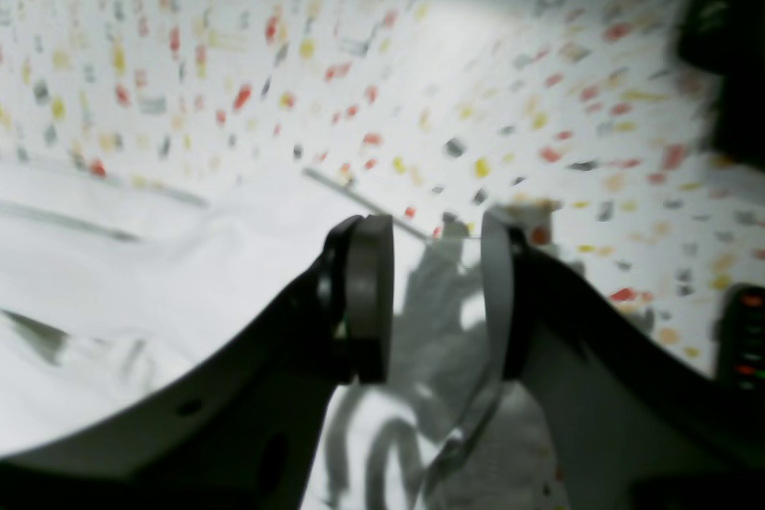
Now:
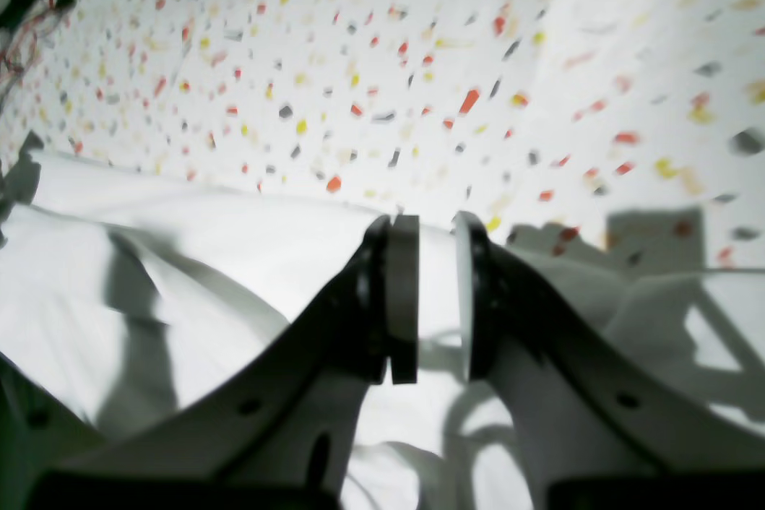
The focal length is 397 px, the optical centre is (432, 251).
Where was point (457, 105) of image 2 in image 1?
[230, 101]
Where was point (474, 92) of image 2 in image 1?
[246, 90]
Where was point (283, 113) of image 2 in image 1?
[39, 95]
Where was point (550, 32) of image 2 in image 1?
[315, 44]
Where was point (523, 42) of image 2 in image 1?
[291, 49]
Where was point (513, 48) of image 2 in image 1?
[283, 54]
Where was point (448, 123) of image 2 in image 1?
[221, 117]
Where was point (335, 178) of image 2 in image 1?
[97, 164]
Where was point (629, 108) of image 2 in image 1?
[374, 115]
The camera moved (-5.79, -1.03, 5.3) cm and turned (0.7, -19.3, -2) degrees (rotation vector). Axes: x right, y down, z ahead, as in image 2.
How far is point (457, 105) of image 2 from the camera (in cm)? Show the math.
In image 1: (230, 101)
Lens distortion: small
Without the rotation = (230, 101) rotated by (-0.7, 19.3, 2) degrees = (384, 117)
Disparity in x = 384 - 457 = -73 px
Pixels from centre = 384 - 432 = -48 px
Depth = (focal length · move right - pixels from centre · move ahead) / disparity = (397 · (-5.79) - (-48) · 5.3) / (-73) = (-2298.63 - (-254.4)) / (-73) = -2044.23 / (-73) = 28.0 cm
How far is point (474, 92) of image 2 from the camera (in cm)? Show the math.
In image 1: (246, 90)
Lens distortion: small
Without the rotation = (246, 90) rotated by (-0.7, 19.3, 2) degrees = (397, 106)
Disparity in x = 397 - 474 = -77 px
Pixels from centre = 397 - 432 = -35 px
Depth = (focal length · move right - pixels from centre · move ahead) / disparity = (397 · (-5.79) - (-35) · 5.3) / (-77) = (-2298.63 - (-185.5)) / (-77) = -2113.13 / (-77) = 27.4 cm
